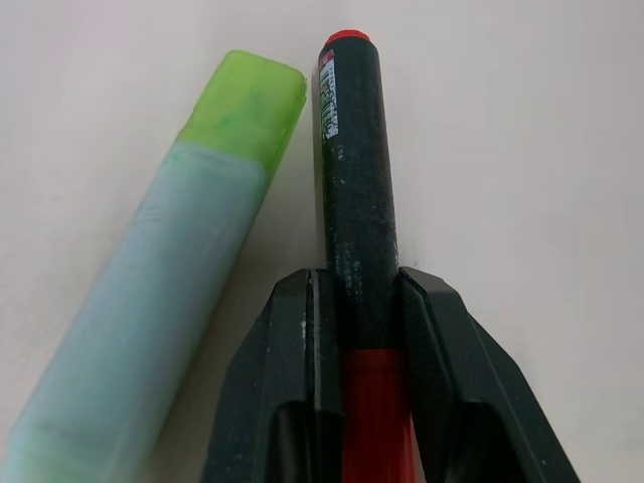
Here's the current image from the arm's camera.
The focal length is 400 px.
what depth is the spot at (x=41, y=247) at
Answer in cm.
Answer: around 10.0 cm
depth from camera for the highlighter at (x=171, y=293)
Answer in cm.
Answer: around 8.2 cm
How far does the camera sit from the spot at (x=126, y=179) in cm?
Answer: around 11.0 cm
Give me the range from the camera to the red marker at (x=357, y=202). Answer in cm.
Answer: around 9.3 cm
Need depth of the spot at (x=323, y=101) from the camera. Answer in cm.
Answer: around 10.7 cm
